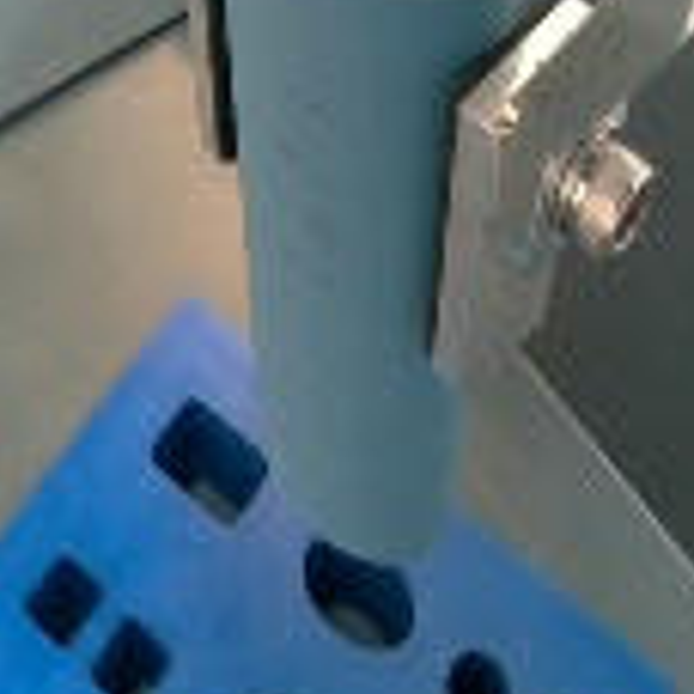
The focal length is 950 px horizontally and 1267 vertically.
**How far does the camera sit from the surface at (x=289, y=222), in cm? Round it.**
Around 13 centimeters

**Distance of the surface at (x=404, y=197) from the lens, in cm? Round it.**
Around 13 centimeters

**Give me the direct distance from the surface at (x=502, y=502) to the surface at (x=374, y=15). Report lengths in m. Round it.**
Around 0.34 meters

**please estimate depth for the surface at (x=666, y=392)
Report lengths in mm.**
Around 415 millimeters

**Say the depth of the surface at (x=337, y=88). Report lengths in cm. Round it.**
Around 12 centimeters

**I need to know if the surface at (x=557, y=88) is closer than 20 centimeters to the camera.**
Yes

